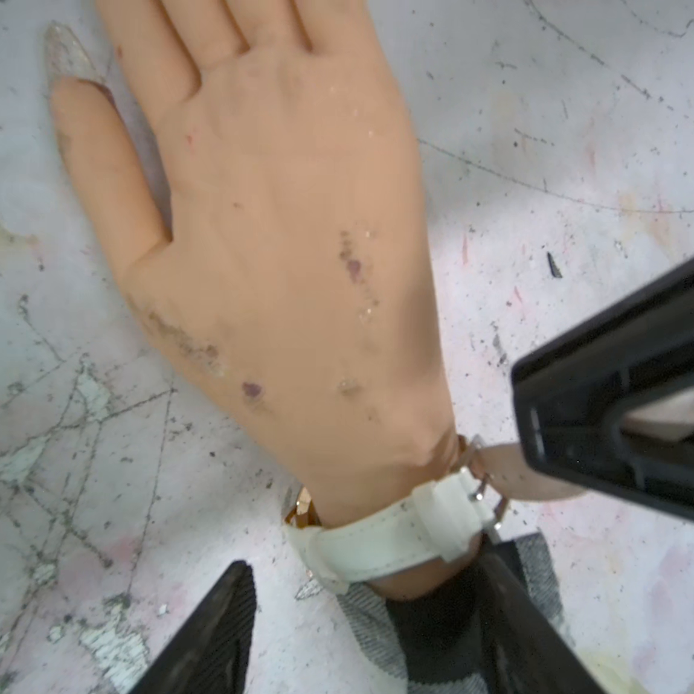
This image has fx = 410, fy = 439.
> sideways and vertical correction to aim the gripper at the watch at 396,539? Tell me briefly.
Approximately 7 mm right and 6 mm up.
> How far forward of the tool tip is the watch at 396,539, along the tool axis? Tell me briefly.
Around 7 mm to go.
